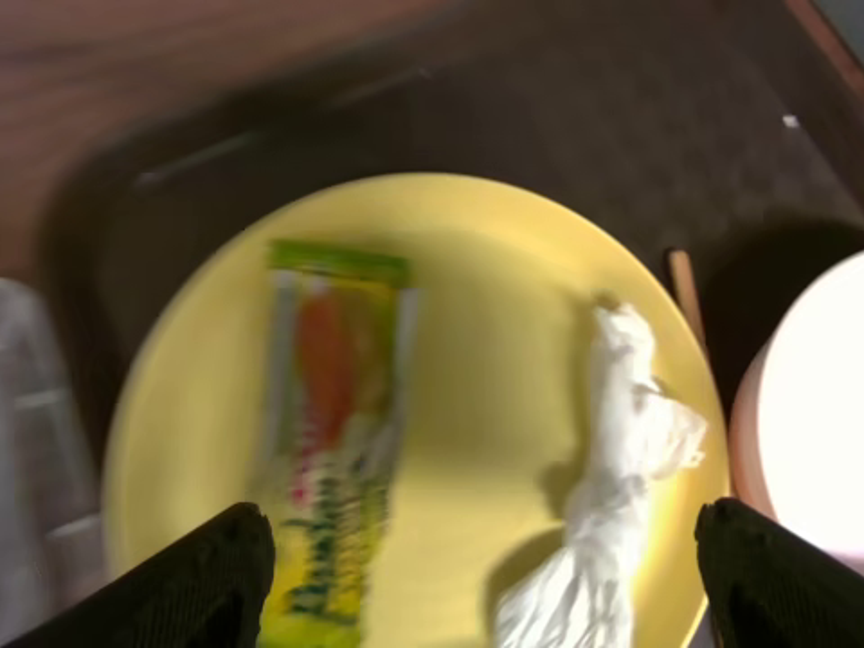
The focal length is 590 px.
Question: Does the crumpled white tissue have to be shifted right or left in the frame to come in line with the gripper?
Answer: left

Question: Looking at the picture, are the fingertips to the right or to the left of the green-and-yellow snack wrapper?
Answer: right

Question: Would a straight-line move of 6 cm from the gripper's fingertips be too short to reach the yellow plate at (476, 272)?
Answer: Yes.

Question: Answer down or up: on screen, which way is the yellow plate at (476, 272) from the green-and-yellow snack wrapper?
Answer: up

